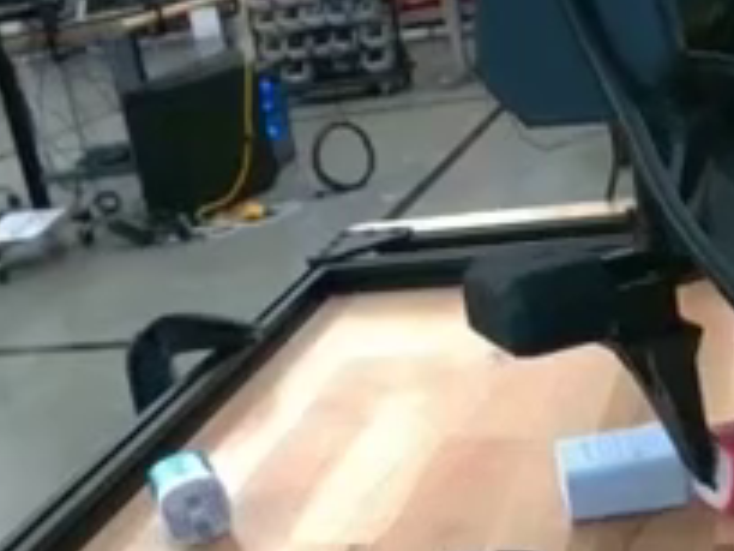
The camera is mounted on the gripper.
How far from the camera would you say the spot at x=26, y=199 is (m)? Around 4.59 m.
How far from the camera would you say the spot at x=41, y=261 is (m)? Around 4.38 m.
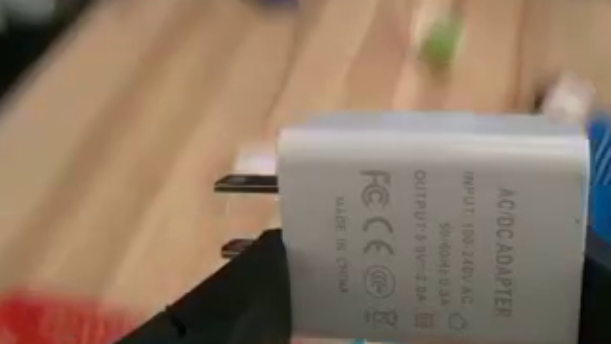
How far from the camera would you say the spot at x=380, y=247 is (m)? Around 0.10 m.
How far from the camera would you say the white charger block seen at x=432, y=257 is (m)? Around 0.10 m.
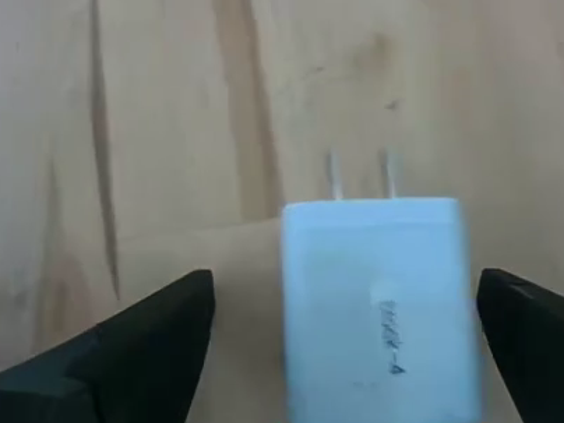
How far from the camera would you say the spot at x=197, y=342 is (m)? Around 0.09 m.
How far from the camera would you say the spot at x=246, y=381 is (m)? Around 0.11 m.
